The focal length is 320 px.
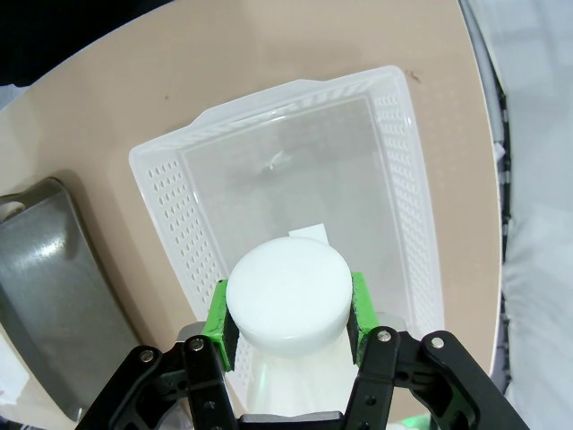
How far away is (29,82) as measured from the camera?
296 mm

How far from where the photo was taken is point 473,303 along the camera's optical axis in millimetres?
340

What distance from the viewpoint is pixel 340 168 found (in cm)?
29.8

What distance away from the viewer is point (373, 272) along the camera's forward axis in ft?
1.080

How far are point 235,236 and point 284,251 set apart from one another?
0.193 m

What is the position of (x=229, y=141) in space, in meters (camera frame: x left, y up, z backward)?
(0.054, 0.073, -0.293)

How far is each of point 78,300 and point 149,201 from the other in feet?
0.776

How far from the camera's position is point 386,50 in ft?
0.862

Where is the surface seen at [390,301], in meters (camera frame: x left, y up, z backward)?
(-0.114, -0.089, -0.339)

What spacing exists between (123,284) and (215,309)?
0.924ft

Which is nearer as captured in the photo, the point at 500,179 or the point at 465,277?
the point at 465,277

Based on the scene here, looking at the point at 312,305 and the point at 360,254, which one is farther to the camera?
the point at 360,254

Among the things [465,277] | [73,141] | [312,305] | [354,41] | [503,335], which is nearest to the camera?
[312,305]

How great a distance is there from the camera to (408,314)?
13.57 inches

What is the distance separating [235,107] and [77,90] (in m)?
0.210

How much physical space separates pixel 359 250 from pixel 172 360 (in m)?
0.252

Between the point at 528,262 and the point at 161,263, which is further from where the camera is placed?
the point at 528,262

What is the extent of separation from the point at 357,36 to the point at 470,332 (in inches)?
14.53

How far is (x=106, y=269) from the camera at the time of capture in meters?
0.342

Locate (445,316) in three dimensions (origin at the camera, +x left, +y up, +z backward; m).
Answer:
(-0.190, -0.115, -0.347)

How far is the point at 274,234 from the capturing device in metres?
0.321

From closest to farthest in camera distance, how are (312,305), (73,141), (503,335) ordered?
1. (312,305)
2. (73,141)
3. (503,335)

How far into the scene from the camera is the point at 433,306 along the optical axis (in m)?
0.261
